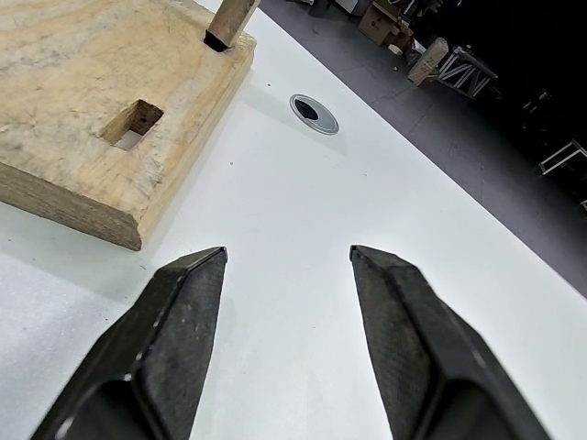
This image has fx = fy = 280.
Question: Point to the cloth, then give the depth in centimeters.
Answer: No cloth visible

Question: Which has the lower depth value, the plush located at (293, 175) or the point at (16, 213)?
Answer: Plush not found

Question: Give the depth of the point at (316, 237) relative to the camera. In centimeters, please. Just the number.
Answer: 18.5

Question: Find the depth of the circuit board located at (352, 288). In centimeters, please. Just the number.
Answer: Circuit board not visible

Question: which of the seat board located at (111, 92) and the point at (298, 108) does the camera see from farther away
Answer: point at (298, 108)

